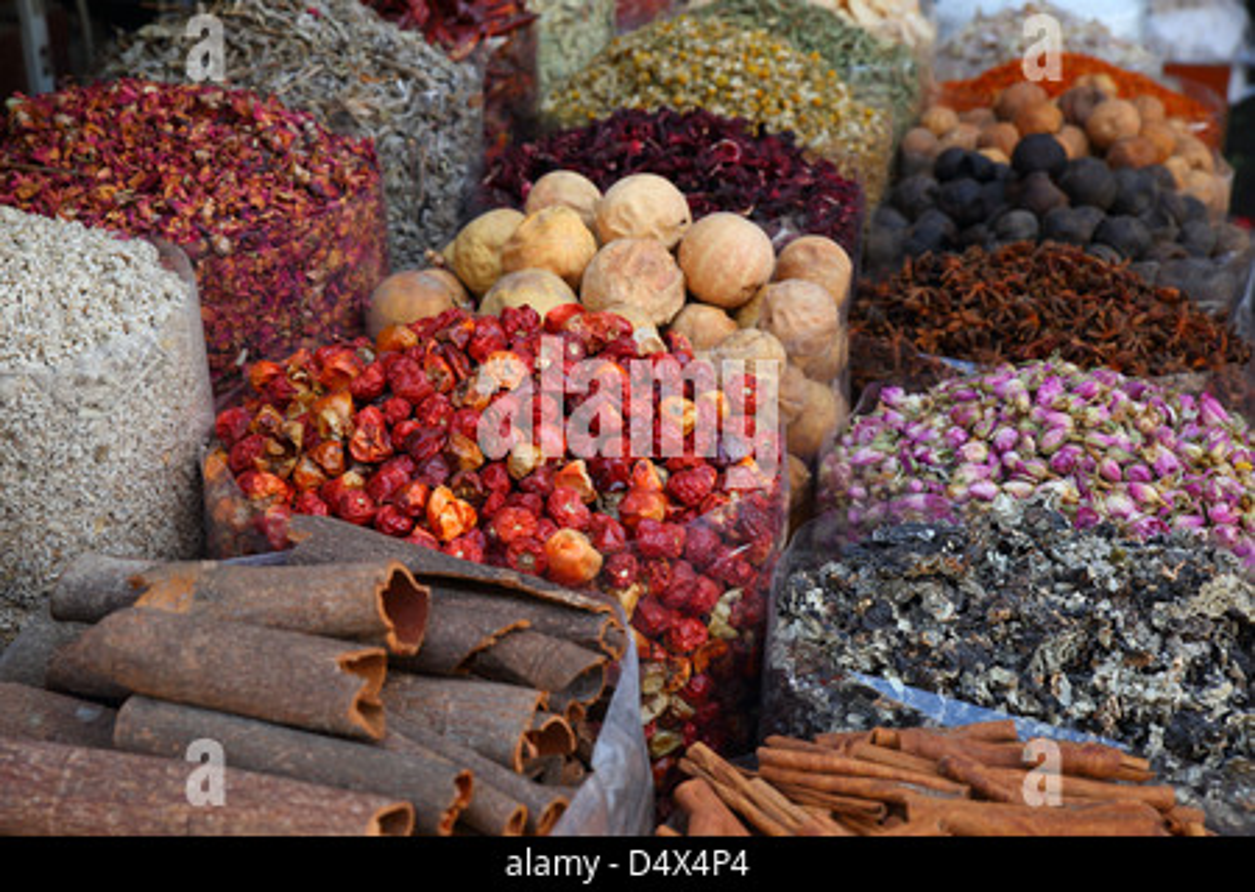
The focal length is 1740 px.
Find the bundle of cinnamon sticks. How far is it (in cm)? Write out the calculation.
Position in the image: (927, 787)
Edge pixels: (681, 787), (1200, 815)
Apparent size = sqrt((1200 - 681)^2 + (815 - 787)^2) = 520 px
Actual size: about 17.9 cm
Distance from the camera = focal length * actual size / apparent size = 1740 * 17.9 / 520 = 59.9 cm
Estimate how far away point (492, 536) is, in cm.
68.3
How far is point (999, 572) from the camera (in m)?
0.697
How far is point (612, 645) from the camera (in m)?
0.631
